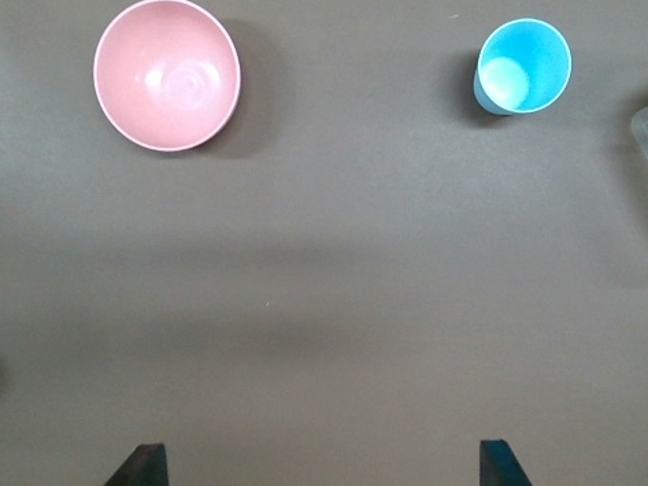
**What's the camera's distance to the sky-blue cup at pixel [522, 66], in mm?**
499 millimeters

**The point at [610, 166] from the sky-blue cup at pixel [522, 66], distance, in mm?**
132 millimeters

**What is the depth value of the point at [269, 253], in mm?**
546 millimeters

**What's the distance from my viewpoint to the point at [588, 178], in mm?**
509 millimeters

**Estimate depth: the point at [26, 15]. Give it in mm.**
550 millimeters

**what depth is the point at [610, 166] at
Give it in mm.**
506 millimeters

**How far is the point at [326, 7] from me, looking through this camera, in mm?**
519 millimeters

